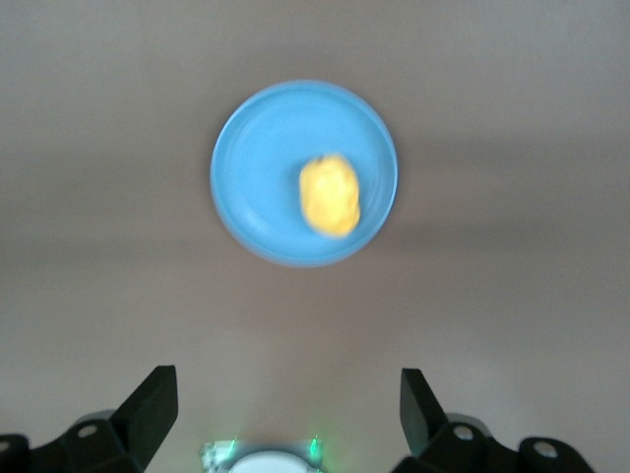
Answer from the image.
Name the smaller of the two real objects: the yellow potato or the light-blue plate at (293, 122). Answer in JSON.
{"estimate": "yellow potato"}
How do I get the light-blue plate at (293, 122) to the location of the yellow potato at (329, 182)? Answer in camera directions: left/right, up/down, forward/back. Use centimeters. Positive means right and down and forward. Answer in JSON.
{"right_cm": 3.7, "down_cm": 6.5, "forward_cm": -1.4}
